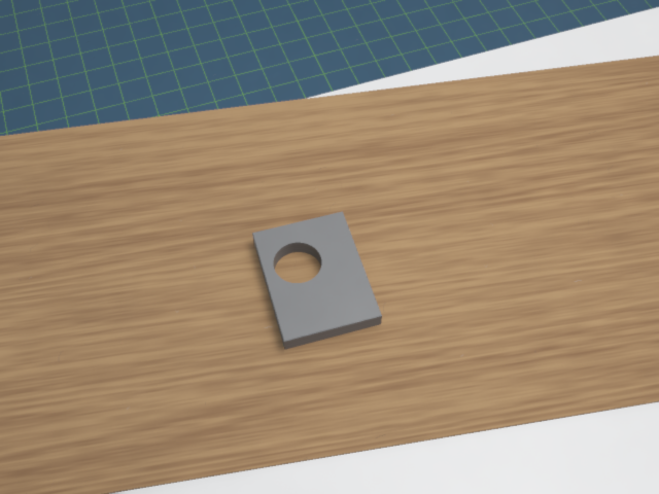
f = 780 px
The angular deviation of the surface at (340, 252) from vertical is 90°.
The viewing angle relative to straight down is 34°.
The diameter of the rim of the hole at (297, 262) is 30 mm.
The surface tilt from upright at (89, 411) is 90°.
